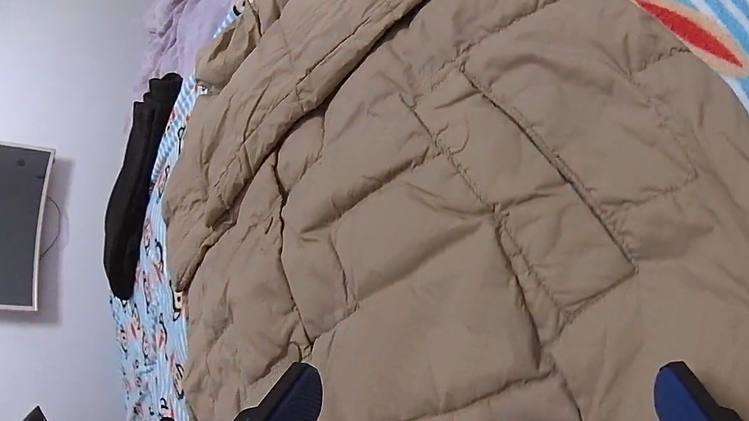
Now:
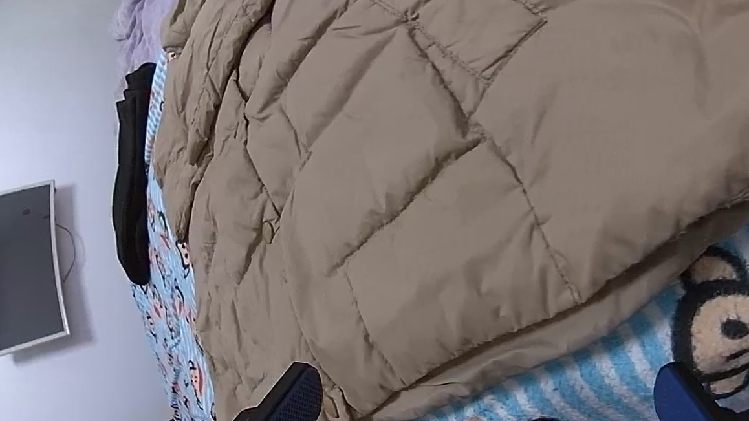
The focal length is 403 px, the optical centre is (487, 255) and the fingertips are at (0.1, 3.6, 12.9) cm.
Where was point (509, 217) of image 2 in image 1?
out of view
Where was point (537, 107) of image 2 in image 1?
[614, 364]
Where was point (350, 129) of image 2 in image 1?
[412, 306]
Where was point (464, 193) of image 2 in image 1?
[527, 417]
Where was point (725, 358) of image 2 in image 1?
out of view
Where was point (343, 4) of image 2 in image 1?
[419, 155]
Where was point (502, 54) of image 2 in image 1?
[590, 295]
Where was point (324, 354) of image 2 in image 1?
out of view
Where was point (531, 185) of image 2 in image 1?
out of view
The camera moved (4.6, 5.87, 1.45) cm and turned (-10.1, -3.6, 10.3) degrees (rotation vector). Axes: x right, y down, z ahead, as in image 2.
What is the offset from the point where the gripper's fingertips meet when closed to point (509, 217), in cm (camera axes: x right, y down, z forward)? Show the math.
Same point in image 1: out of view, so can't triangulate
Estimated depth ≈ 14.1 cm
Right of the camera = (x − centre x) × depth ÷ focal length = (509 − 487) × 14.1 ÷ 403 = 0.8 cm
Down from the camera = (y − centre y) × depth ÷ focal length = (217 − 255) × 14.1 ÷ 403 = -1.3 cm
Offset = (right, down, depth) − fingertips = (0.8, -1.3, 14.1) − (0.1, 3.6, 12.9) = (0.7, -4.9, 1.2) cm
Would closing now pinch that exact spot? no
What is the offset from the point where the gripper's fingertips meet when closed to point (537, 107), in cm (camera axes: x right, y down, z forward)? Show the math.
Same point in image 1: (614, 364)
Lens distortion: too large to triangulate
Estimated depth ≈ 13.3 cm
Right of the camera ≈ 1.7 cm
Down from the camera ≈ -5.1 cm
Offset = (right, down, depth) − fingertips = (1.7, -5.1, 13.3) − (0.1, 3.6, 12.9) = (1.6, -8.7, 0.4) cm
Would closing now pinch that exact spot? no
